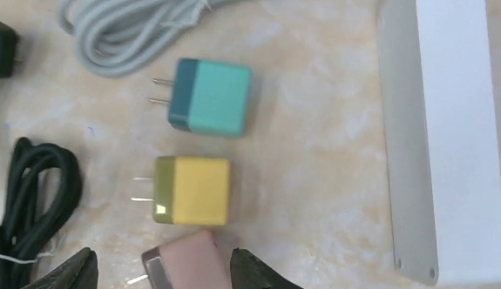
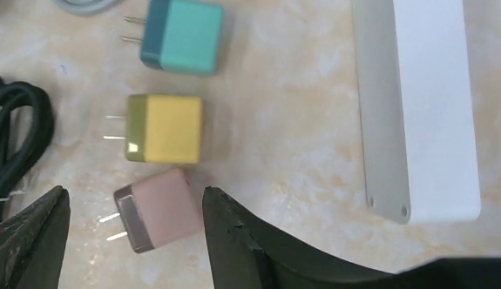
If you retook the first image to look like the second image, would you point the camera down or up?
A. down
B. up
A
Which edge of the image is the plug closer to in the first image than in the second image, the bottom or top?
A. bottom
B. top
A
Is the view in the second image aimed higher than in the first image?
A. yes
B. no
B
